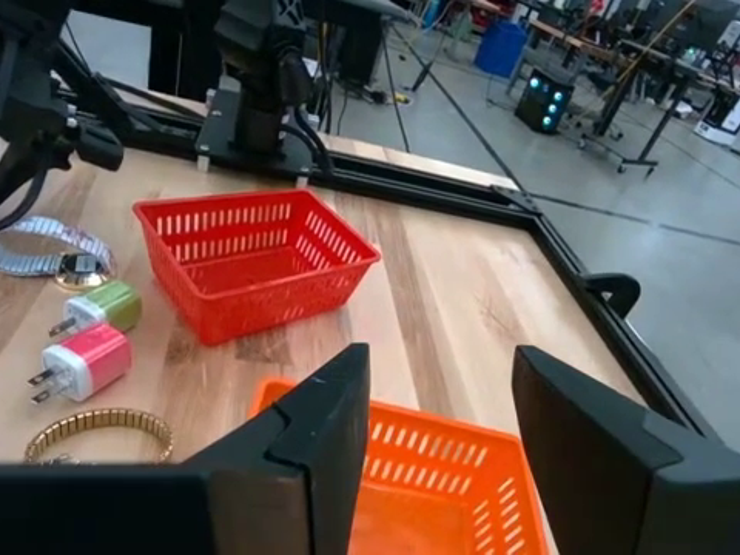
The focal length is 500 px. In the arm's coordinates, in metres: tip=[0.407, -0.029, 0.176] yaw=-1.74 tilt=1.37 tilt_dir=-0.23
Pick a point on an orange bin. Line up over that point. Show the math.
Orange bin: pixel (441, 463)
Spot straight below the gripper: below the picture
Error right in the picture ≈ 0.065 m
Error up in the picture ≈ 0.103 m
Picture right, in the arm's axes = (cos(yaw), sin(yaw)) = (cos(-1.74), sin(-1.74)) = (-0.168, -0.986)
Picture up, in the arm's axes = (-sin(yaw), cos(yaw)) = (0.986, -0.168)
Move = error right * picture right + error up * picture up = 0.065 * (-0.168, -0.986) + 0.103 * (0.986, -0.168) = (0.091, -0.081) m
New position = tip + move = (0.407, -0.029) + (0.091, -0.081) = (0.498, -0.110) m
Length of the move = sqrt(0.091^2 + (-0.081)^2) = 0.122 m
Already lined up (within 0.02 m)? 0.122 >= 0.02, so no
